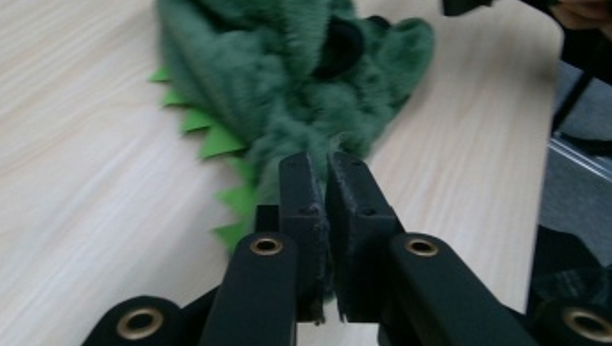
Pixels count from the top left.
[INFO] farther target (the spot at pixel (486,189), the spot at pixel (36,129)): The spot at pixel (486,189).
[INFO] camera range gap the spot at pixel (450,84) over the spot at pixel (74,218): 121 millimetres.
[INFO] depth at the spot at pixel (68,157): 190 millimetres.
[INFO] the spot at pixel (25,193) distance from viewpoint: 176 millimetres.
[INFO] the spot at pixel (36,220) z distance from camera: 172 millimetres.
[INFO] estimated 3D distance, the spot at pixel (486,189) to the spot at pixel (74,218): 237 millimetres.
[INFO] the spot at pixel (450,84)–the spot at pixel (25,193) distance: 282 millimetres.
[INFO] Euclidean the spot at pixel (36,129)–the spot at pixel (68,157): 25 millimetres.
